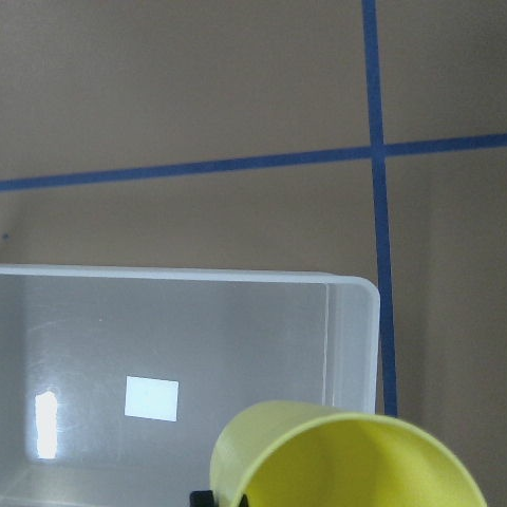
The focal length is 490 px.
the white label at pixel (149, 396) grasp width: 1.7 inches
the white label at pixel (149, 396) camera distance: 16.5 inches
